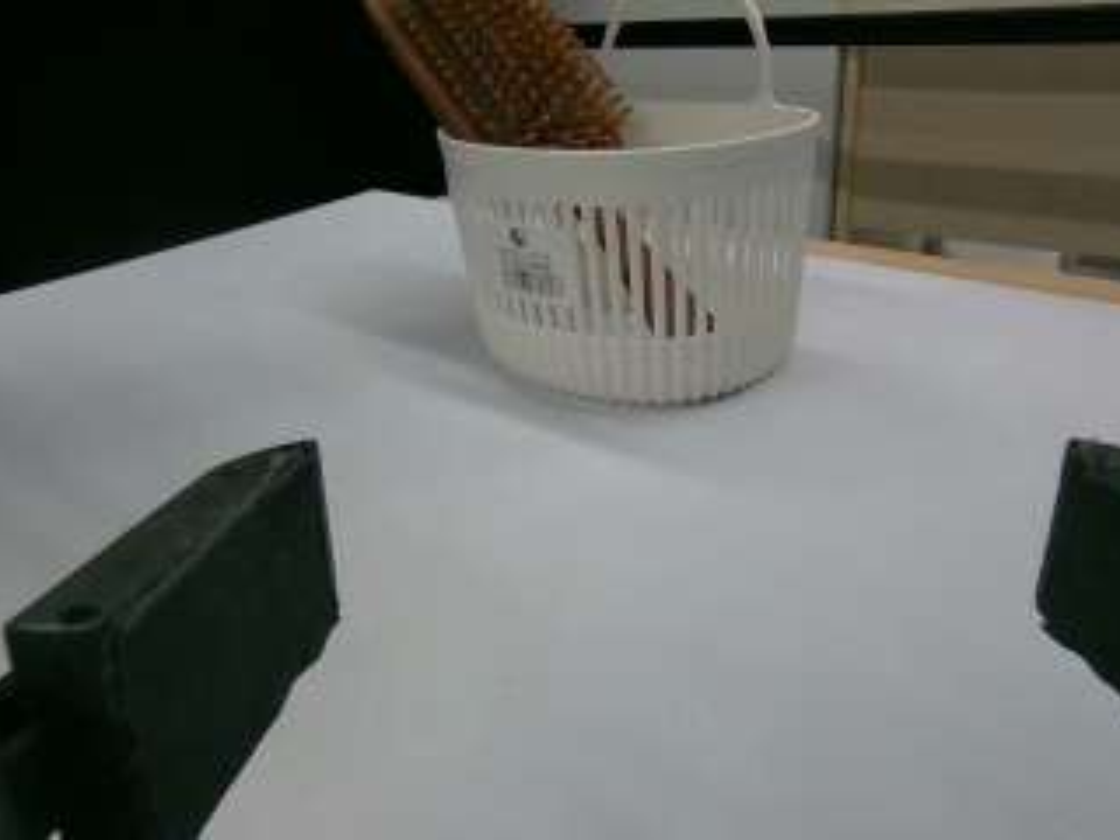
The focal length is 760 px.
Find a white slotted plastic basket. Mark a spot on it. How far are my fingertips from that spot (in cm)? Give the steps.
Where the fingertips would meet: at (677, 477), depth ≈ 11.2 cm
White slotted plastic basket: at (631, 253), depth ≈ 27.3 cm
Ahead = object depth - fingertip depth = 27.3 - 11.2 = 16.1 cm
Right of the fingertips ≈ -0.3 cm
Down from the fingertips ≈ -6.9 cm
Total distance = √(ahead² + right² + down²) = √(16.1² + (-0.3)² + (-6.9)²) = 17.5 cm
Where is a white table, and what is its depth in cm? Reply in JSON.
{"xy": [614, 593], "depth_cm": 21.6}
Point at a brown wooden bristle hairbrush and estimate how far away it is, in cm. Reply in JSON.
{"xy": [495, 64], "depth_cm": 32.2}
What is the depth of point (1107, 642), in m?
0.083
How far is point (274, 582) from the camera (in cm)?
7.8
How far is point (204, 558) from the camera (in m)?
0.067
